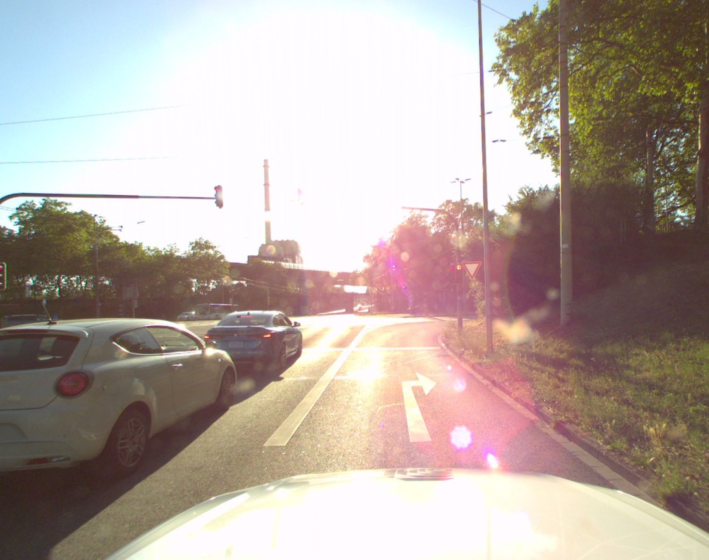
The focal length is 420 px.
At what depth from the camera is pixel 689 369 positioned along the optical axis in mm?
5865

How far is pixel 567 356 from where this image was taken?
8900mm

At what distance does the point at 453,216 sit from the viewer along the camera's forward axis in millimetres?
17950

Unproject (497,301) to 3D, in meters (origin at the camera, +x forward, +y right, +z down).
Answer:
(19.92, 7.11, 1.05)

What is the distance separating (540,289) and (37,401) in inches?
631

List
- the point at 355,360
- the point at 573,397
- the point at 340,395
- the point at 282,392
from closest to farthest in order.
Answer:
the point at 573,397 → the point at 340,395 → the point at 282,392 → the point at 355,360

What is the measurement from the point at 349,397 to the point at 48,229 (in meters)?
75.2

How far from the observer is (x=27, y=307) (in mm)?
88670

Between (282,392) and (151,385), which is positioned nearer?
(151,385)

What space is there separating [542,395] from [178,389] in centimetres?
493

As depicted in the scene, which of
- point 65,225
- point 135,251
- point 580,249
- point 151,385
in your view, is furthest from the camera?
point 135,251

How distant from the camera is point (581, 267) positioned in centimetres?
1617

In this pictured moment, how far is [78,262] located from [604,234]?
7282 cm

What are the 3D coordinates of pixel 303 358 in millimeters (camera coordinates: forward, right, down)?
(12587, -1380, 2289)

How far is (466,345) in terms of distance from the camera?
1177cm

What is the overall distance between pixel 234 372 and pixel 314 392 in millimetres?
1414

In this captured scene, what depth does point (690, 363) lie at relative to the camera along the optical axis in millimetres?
6137

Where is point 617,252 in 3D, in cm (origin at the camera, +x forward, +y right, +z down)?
(1510, 1018, -109)

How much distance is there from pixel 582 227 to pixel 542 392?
11967 mm

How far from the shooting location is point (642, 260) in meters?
16.4

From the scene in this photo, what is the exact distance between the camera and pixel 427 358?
38.5ft

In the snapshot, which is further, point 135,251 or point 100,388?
point 135,251

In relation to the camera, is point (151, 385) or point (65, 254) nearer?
point (151, 385)
